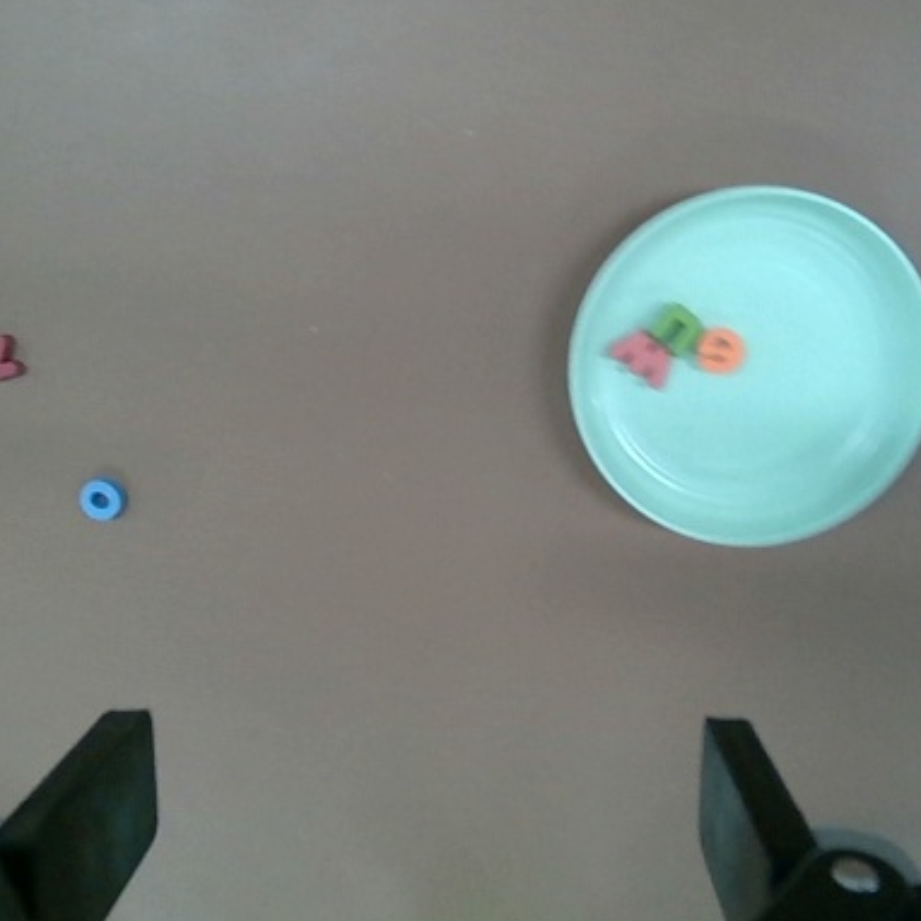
Before grasping the blue plate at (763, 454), does the gripper need to go left? Answer in JSON.
Answer:
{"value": false}
How far forward until the jaws are level with the blue plate? Answer in inches. Answer in JSON.
Answer:
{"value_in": 14.8}
